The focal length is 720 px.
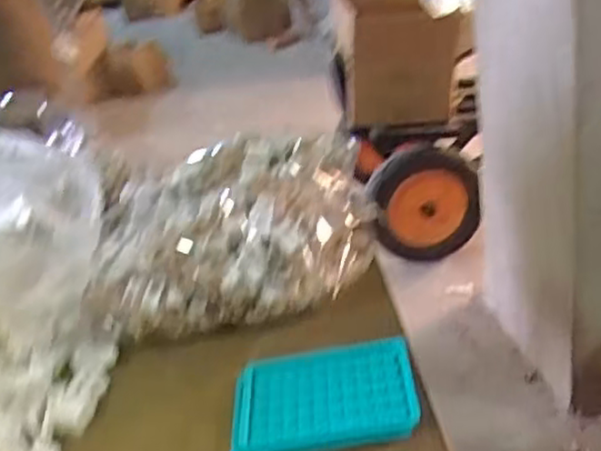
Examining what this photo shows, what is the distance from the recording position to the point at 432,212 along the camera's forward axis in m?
1.834

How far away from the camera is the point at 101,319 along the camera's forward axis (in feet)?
2.130

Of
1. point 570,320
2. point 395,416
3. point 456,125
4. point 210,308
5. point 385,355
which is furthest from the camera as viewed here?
point 456,125

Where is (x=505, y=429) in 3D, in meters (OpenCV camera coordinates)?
(0.397, 0.394, 1.368)

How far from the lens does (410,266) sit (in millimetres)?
1916

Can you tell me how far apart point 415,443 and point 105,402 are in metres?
0.280

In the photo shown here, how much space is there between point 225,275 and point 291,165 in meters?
0.166

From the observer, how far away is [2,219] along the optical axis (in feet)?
1.723

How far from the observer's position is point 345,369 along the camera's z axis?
1.845 ft

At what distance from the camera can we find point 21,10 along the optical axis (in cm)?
129.5

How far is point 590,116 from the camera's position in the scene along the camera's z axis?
3.949 feet

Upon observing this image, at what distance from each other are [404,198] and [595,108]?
2.202 ft

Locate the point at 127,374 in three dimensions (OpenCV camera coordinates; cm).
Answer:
(-14.9, 12.9, 64.0)

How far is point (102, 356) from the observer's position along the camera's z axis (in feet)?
2.110

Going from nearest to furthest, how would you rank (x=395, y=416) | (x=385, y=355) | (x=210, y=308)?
(x=395, y=416) → (x=385, y=355) → (x=210, y=308)

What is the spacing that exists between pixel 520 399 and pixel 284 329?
0.951m

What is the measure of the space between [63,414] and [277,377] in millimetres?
174

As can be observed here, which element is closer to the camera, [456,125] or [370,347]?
[370,347]

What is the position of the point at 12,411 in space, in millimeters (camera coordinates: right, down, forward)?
(-221, 144, 574)

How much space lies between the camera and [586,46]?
112.4 cm

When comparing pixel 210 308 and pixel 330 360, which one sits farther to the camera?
pixel 210 308

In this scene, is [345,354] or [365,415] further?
[345,354]

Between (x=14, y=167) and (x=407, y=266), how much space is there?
53.12 inches
